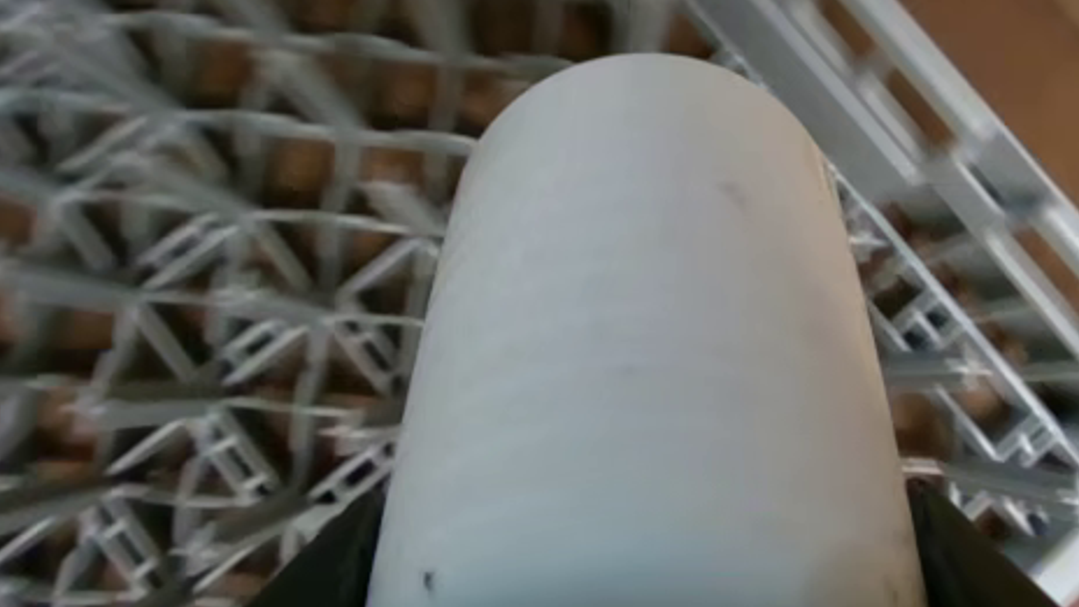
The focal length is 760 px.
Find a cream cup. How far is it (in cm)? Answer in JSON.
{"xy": [645, 331], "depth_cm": 8.3}
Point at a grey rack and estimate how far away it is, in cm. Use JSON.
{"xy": [122, 331], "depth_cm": 29.9}
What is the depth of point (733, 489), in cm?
7.2
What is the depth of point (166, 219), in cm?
30.0
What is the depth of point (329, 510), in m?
0.293
